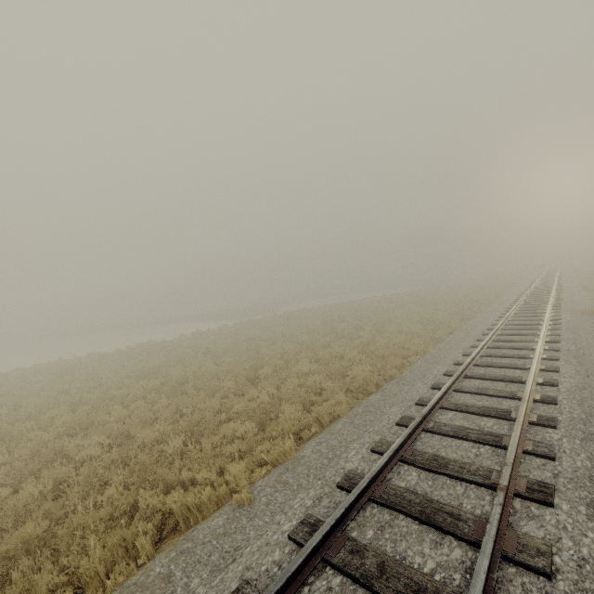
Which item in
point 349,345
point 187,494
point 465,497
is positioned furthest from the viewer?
point 349,345

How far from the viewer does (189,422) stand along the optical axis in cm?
768

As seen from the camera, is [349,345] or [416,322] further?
[416,322]

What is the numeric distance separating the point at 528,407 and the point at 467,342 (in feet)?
20.3

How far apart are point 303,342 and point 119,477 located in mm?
11179

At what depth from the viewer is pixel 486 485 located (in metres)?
4.11

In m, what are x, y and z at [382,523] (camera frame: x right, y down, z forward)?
(1.09, 2.88, 3.77)

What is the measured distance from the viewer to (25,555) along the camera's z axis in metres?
4.55

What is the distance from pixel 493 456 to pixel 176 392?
10214 millimetres

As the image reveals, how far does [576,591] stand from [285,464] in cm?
402

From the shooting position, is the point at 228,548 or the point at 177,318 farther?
the point at 177,318

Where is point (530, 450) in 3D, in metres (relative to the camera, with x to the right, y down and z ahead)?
(3.69, 2.43, 4.70)

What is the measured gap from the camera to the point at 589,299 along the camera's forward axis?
1877 cm

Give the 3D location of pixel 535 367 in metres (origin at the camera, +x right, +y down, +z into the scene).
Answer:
(6.16, 1.81, 7.66)

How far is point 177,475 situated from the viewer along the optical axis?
240 inches

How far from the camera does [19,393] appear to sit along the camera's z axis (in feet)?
46.2

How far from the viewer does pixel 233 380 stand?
1205 cm

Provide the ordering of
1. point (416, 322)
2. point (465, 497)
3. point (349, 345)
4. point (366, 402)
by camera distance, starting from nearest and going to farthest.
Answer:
point (465, 497) → point (366, 402) → point (349, 345) → point (416, 322)

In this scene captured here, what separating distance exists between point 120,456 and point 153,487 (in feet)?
5.26

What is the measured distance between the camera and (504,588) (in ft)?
9.32

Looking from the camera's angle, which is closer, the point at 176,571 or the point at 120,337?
the point at 176,571

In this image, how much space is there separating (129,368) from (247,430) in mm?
12808

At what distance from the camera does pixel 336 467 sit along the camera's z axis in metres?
5.08
